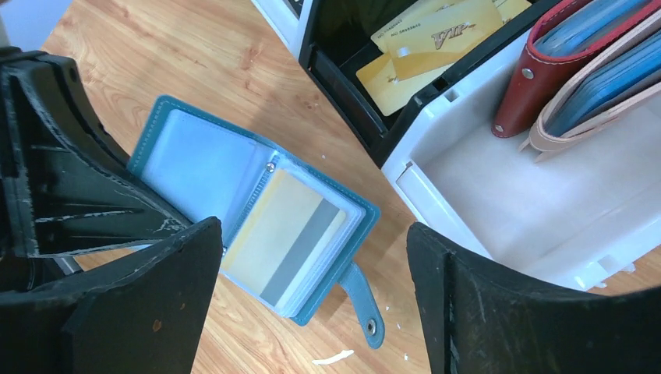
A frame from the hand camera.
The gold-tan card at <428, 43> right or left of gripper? Right
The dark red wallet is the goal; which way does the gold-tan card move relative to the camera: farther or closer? Closer
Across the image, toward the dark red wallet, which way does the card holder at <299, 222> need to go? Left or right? Right
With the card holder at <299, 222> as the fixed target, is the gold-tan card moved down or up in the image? Down
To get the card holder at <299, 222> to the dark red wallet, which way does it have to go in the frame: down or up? Up
